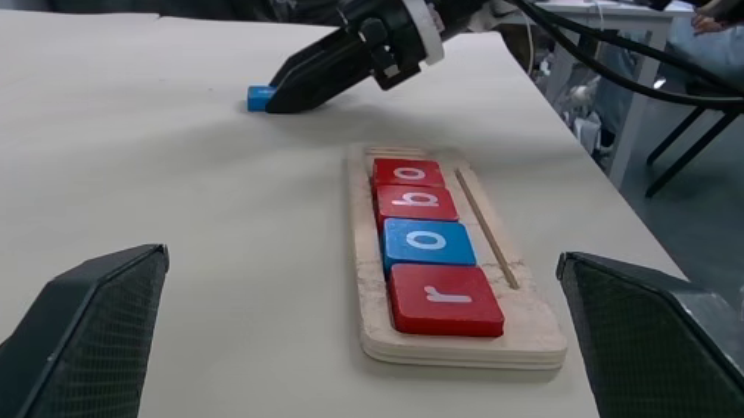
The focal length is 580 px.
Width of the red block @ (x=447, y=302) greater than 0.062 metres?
no
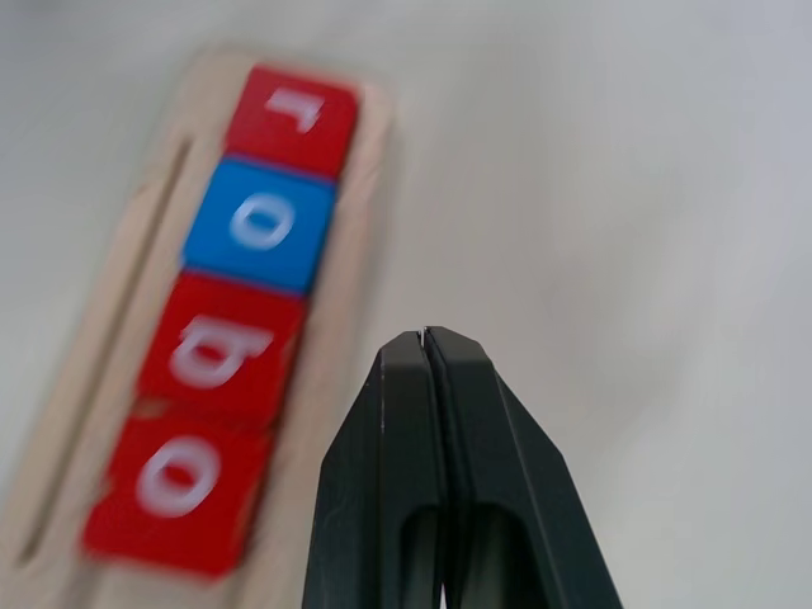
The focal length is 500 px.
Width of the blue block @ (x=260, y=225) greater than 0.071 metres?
no
